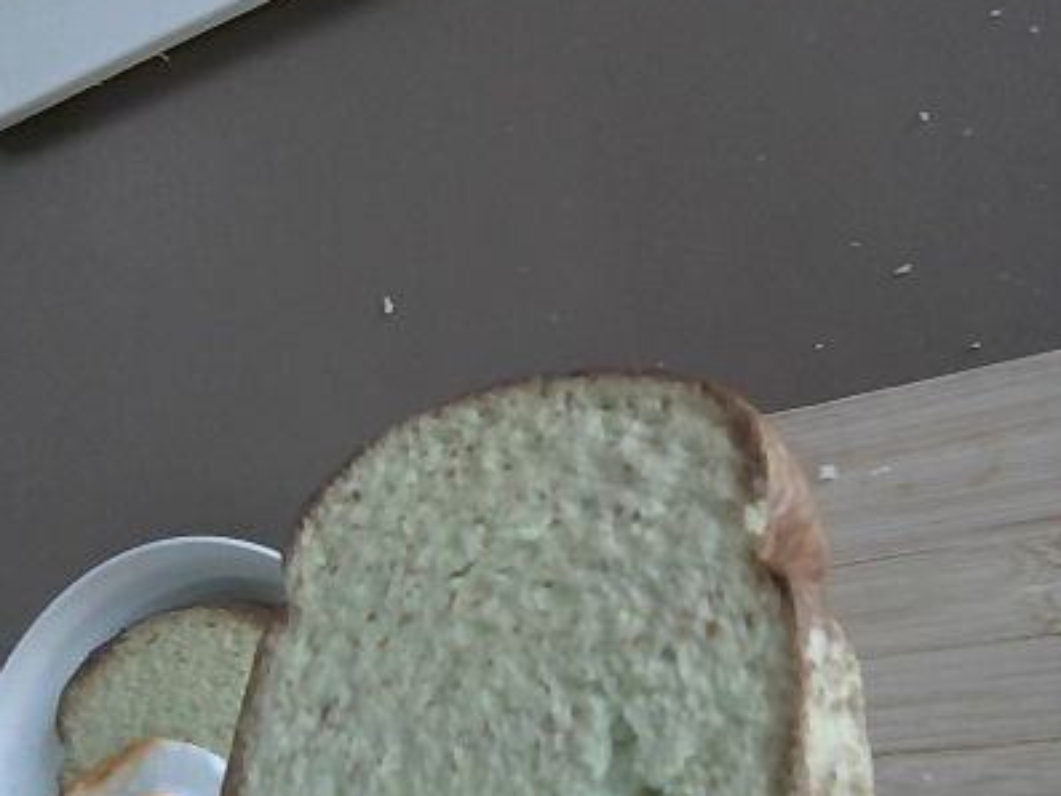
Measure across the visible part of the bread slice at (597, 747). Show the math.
True size: about 9.4 cm
Edge pixels: (233, 747), (869, 747)
Size in pixels = 869 - 233 = 636 px
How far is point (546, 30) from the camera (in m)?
0.378
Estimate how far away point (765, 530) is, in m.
0.157
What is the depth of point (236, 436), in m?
0.413
